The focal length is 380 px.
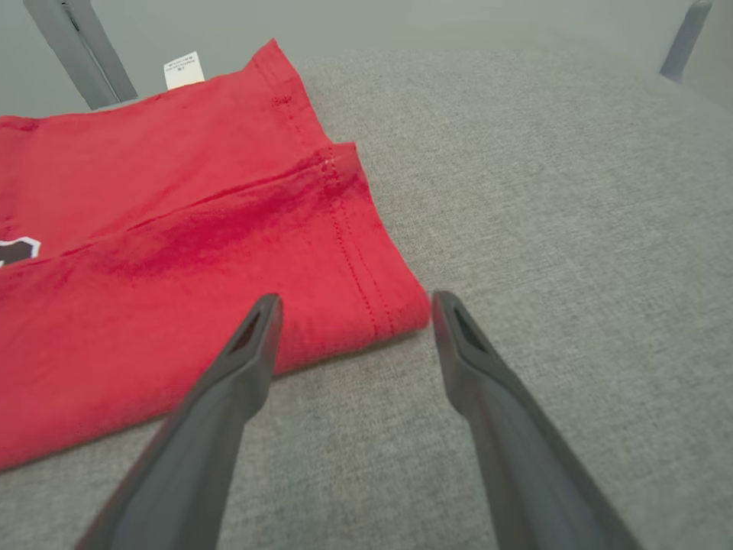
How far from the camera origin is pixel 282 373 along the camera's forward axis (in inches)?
4.69

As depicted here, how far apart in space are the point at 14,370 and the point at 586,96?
0.303m

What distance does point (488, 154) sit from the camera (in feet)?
0.613

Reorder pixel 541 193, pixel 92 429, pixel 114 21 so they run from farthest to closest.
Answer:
1. pixel 114 21
2. pixel 541 193
3. pixel 92 429

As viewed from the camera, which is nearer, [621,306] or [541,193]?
[621,306]

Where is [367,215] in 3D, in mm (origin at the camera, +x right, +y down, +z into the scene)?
(0, -24, 151)

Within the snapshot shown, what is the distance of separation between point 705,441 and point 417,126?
0.574 feet

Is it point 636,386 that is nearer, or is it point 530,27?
point 636,386

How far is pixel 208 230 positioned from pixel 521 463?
0.422 feet

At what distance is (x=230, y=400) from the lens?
0.074m

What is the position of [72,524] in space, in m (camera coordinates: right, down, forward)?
(-0.081, 0.069, 0.095)

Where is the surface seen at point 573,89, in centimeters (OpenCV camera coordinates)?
(12.3, -11.1, 22.9)

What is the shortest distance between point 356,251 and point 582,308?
8.0 centimetres

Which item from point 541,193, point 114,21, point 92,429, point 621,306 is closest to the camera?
point 92,429

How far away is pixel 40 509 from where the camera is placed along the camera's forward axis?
96 mm

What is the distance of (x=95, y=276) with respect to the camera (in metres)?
0.138

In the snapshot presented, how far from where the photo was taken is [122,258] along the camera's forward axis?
0.456 ft

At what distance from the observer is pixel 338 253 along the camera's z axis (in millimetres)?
141

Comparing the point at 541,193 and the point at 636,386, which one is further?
the point at 541,193

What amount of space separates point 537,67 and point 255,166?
200 mm

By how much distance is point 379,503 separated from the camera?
9.8 centimetres

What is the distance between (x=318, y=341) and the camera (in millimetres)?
118

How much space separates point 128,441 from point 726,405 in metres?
0.177
